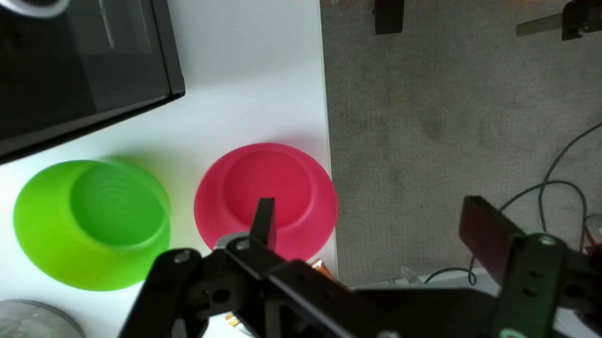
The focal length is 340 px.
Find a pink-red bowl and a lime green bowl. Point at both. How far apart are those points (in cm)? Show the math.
Pink-red bowl: at (265, 188), depth ≈ 32.9 cm
Lime green bowl: at (94, 226), depth ≈ 33.4 cm
Offset across the image ≈ 17.0 cm
Depth offset = 33.4 - 32.9 = 0.5 cm
Distance = √(offset across the image² + depth offset²) = √(17.0² + 0.5²) = 17.0 cm
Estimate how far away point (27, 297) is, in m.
0.345
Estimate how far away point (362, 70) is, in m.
1.025
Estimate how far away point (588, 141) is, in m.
1.152
